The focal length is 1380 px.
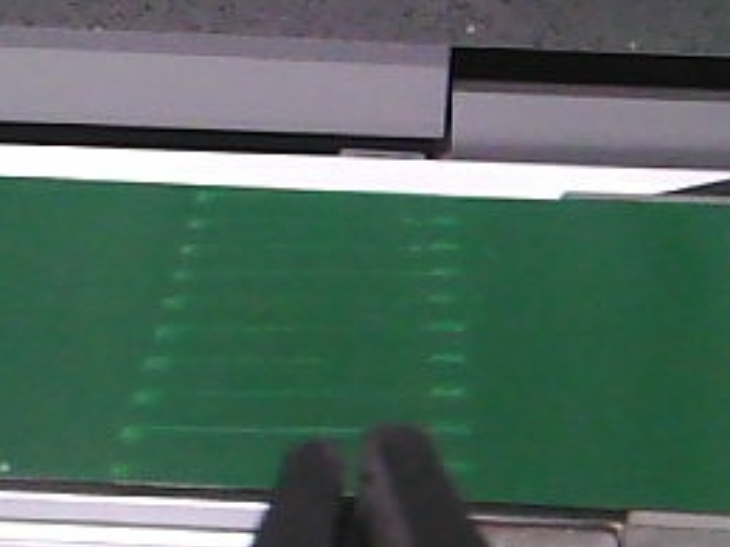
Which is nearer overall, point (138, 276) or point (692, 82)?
point (138, 276)

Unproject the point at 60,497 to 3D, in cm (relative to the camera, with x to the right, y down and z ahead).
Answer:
(-6.7, 4.9, 30.8)

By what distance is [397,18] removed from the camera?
0.582 meters

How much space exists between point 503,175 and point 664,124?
2.99 inches

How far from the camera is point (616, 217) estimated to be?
426mm

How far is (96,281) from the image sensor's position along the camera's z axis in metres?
0.384

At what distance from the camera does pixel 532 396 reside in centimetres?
34.2

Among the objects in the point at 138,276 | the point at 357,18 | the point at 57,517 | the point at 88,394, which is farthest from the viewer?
the point at 357,18

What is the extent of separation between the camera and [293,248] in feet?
1.322

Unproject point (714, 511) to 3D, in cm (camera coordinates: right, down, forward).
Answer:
(7.5, 5.1, 30.5)

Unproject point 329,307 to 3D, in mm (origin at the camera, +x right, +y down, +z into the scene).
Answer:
(-10, 9, 376)

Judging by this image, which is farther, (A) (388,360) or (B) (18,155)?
(B) (18,155)

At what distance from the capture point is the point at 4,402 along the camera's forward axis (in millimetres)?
333

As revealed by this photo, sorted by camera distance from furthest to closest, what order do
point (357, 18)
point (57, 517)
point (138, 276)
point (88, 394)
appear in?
point (357, 18) → point (138, 276) → point (88, 394) → point (57, 517)

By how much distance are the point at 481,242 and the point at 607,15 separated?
0.207 meters

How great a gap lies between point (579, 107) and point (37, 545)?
1.228 ft

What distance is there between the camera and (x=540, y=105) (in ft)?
2.028

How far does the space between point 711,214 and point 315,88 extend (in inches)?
9.22

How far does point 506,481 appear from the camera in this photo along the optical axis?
1.030 feet

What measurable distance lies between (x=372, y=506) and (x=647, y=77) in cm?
53.9

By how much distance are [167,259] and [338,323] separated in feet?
0.195

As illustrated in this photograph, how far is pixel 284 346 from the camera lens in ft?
1.175
